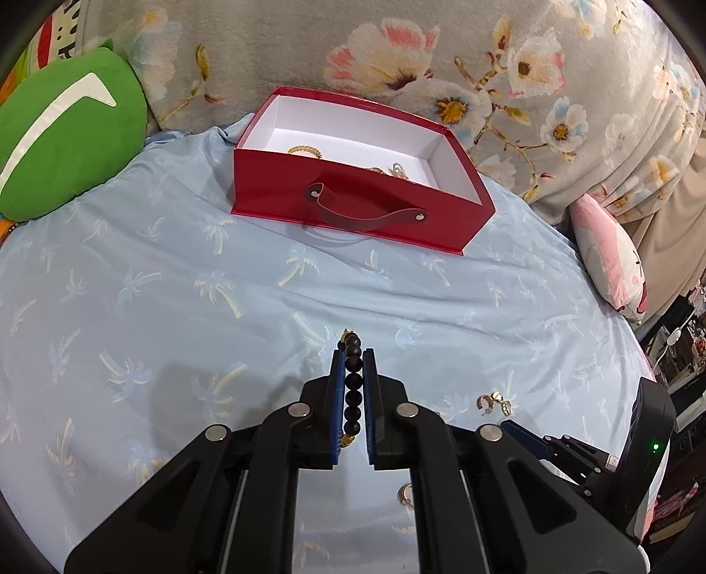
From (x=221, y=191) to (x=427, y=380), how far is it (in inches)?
12.89

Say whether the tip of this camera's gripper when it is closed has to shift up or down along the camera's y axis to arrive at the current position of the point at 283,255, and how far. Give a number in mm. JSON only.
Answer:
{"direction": "up", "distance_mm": 66}

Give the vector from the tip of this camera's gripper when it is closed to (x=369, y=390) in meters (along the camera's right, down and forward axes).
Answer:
(0.006, 0.002, -0.039)

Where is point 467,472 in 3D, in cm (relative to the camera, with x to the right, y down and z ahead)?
(3.5, 5.6, 6.3)

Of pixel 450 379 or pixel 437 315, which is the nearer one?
pixel 450 379

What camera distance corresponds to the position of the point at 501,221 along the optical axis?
0.49m

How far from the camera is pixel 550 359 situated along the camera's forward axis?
0.28 meters

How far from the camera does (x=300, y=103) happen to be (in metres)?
0.39

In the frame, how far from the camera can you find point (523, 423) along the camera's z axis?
0.685ft

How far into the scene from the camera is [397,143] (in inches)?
18.48

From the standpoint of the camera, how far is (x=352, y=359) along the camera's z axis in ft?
0.40

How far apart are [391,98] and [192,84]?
369mm

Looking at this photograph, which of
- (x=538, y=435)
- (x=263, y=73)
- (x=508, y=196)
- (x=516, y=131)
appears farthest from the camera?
(x=508, y=196)

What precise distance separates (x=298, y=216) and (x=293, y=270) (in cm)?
9.0

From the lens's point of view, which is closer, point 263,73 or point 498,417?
point 498,417

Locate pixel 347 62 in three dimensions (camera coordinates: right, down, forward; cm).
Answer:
(-1.1, -38.0, 34.8)

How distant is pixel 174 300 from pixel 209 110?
15.28 inches

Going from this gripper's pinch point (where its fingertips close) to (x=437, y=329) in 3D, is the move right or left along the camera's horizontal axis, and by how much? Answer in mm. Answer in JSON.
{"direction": "right", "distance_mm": 83}

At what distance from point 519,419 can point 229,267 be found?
1.064ft

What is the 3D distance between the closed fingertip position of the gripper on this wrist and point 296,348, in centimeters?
8.9

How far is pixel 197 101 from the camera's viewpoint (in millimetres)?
345

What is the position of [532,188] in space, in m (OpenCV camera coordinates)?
(0.477, -0.261, 0.575)

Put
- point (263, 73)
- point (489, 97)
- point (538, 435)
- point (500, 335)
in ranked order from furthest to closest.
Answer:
point (489, 97) → point (263, 73) → point (500, 335) → point (538, 435)

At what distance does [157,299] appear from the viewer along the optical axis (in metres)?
0.19

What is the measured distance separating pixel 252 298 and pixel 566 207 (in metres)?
0.87

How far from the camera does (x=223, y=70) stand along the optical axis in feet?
1.01

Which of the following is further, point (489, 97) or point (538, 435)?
point (489, 97)
